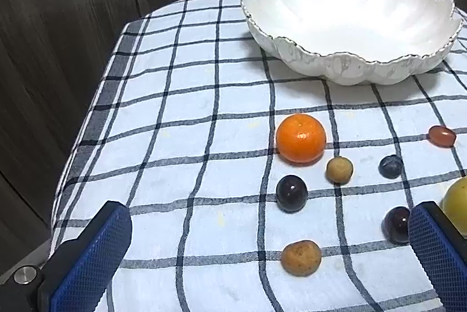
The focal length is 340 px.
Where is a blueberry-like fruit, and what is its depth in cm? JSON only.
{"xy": [290, 189], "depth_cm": 25.8}
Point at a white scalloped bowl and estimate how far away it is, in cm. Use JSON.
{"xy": [349, 26], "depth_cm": 48.1}
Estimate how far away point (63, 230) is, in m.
0.241
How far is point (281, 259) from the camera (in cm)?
22.9
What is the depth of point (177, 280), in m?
0.222
